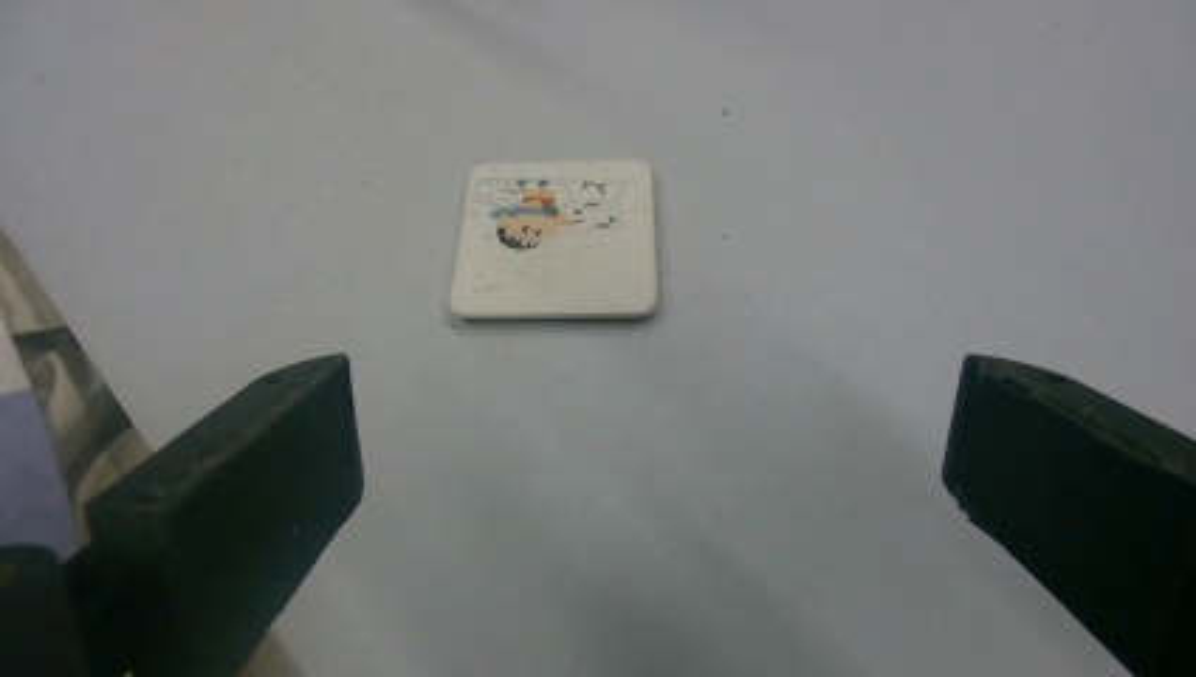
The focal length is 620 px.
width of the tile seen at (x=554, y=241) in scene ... 6 centimetres
